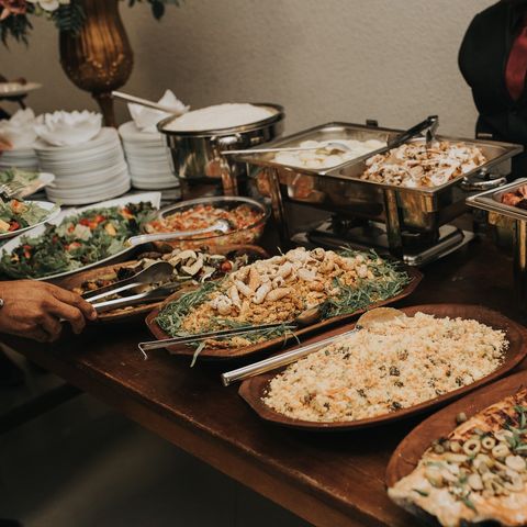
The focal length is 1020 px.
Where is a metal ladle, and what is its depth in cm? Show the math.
Pixel: (311, 347)
Opposite edges: (223, 382), (399, 310)
Size in pixels = sqrt((399 - 223)^2 + (382 - 310)^2) = 190 px
Actual size ≈ 31.5 cm
Distance = focal length * actual size / size in pixels = 1020 * 31.5 / 190 = 169.1 cm
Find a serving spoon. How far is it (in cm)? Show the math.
Pixel: (236, 332)
Opposite edges: (139, 347), (320, 316)
Size in pixels = sqrt((320 - 139)^2 + (347 - 316)^2) = 184 px
Actual size ≈ 31.5 cm
Distance = focal length * actual size / size in pixels = 1020 * 31.5 / 184 = 174.6 cm
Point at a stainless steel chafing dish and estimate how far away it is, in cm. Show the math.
Pixel: (371, 193)
Opposite edges: (250, 171), (503, 180)
Size in pixels = sqrt((503 - 250)^2 + (180 - 171)^2) = 253 px
Actual size ≈ 51.7 cm
Distance = focal length * actual size / size in pixels = 1020 * 51.7 / 253 = 208.4 cm
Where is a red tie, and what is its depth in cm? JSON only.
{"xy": [520, 55], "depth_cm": 263.5}
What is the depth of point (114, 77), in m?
3.114
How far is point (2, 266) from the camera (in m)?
2.195
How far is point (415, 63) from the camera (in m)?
3.071
